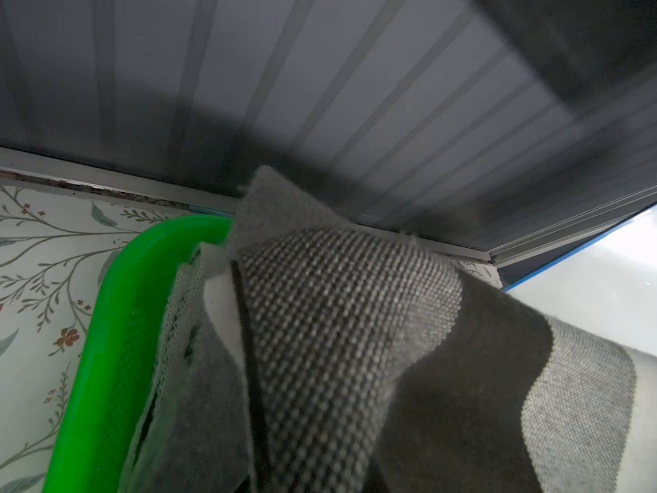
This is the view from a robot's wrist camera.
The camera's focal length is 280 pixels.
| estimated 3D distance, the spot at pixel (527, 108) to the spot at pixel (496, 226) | 0.33 meters. |
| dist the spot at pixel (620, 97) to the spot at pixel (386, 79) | 0.27 meters. |
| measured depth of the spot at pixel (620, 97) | 0.32 meters. |
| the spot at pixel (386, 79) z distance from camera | 0.25 meters. |
